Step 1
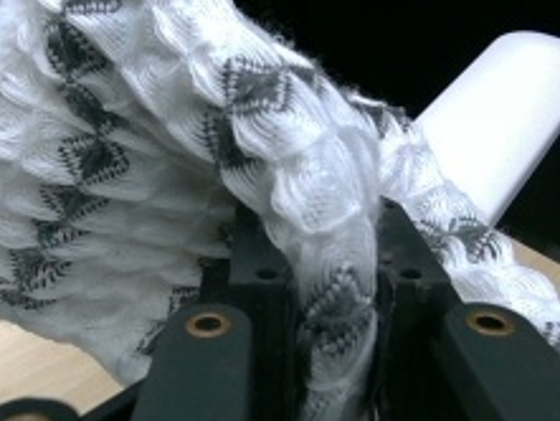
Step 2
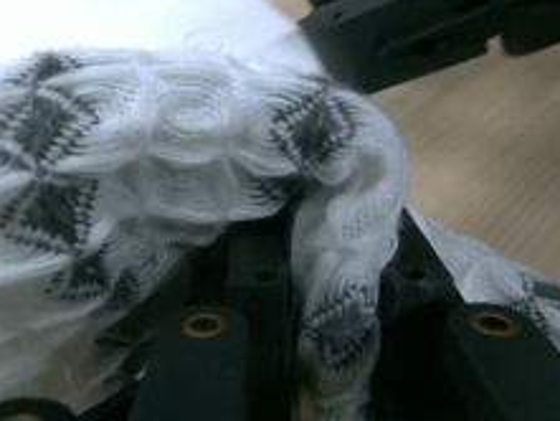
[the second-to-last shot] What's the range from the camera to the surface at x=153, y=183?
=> 9.6 cm.
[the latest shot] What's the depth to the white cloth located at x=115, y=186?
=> 7.7 cm.
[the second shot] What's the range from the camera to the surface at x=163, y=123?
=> 7.6 cm.
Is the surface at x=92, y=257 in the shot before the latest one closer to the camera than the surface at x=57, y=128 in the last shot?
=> No.
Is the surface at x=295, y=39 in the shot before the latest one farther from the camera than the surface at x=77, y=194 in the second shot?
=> Yes.
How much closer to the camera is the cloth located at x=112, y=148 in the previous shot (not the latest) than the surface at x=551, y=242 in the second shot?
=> 6.1 cm.
